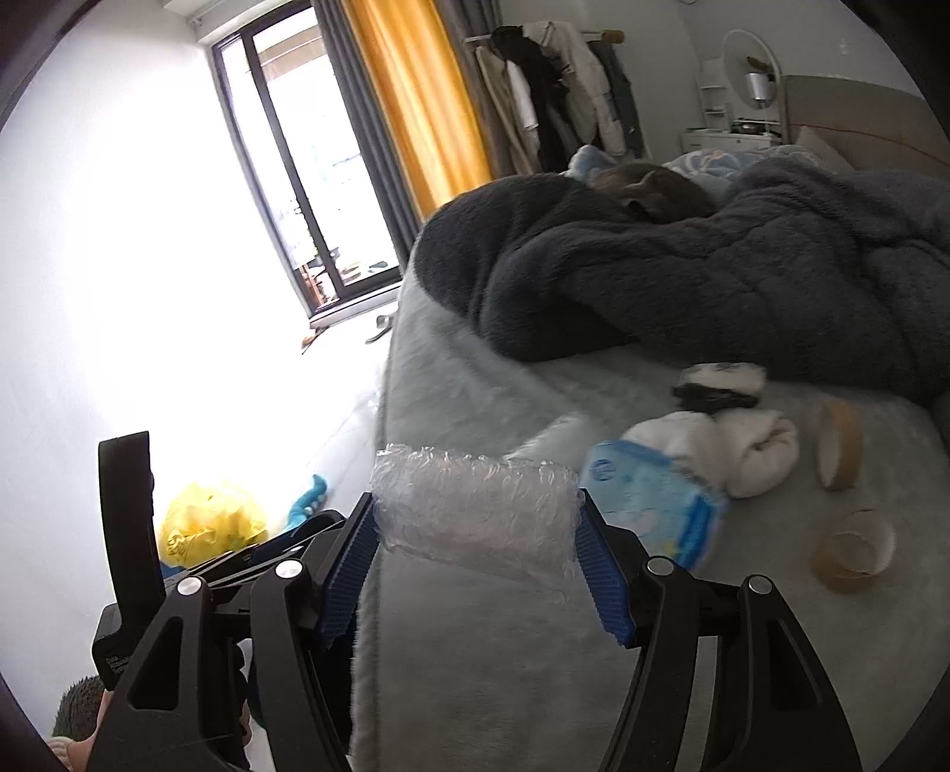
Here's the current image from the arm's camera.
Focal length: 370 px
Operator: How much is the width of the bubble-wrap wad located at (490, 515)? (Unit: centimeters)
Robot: My estimate is 3.5 centimeters.
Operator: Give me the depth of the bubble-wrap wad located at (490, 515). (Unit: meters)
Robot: 0.099 meters, roughly.
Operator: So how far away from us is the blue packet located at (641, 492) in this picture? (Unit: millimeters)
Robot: Depth: 155 millimeters.
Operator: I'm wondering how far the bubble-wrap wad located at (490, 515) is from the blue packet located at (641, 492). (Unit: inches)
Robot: It comes to 3.7 inches.
